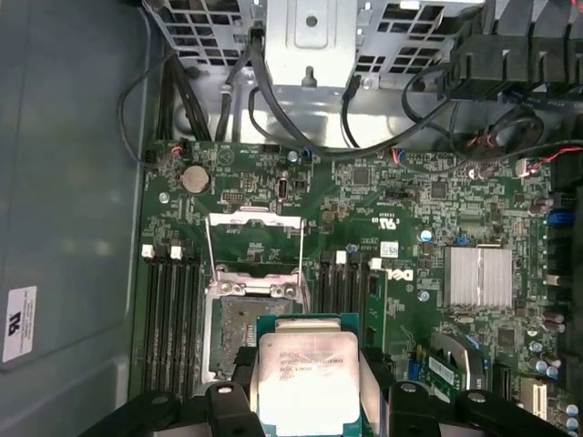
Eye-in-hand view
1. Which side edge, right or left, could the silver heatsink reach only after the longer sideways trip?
Left.
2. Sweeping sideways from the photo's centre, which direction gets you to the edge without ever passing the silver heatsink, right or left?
Left.
